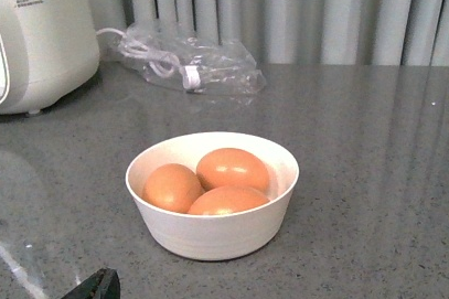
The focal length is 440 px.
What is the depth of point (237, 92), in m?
0.581
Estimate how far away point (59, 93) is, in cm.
51.0
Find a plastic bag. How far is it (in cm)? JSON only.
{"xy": [173, 59], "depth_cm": 62.6}
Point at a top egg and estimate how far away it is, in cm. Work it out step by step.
Position in the image: (227, 166)
Edges: (196, 168), (267, 171)
Span in pixels = √((267 − 196)² + (171 − 168)²) = 71 px
Physical span ≈ 5.3 cm
Distance = focal length × physical span / span in pixels = 440 × 5.3 / 71 = 32.8 cm
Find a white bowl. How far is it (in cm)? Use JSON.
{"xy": [203, 237], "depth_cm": 26.9}
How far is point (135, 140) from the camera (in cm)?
45.4
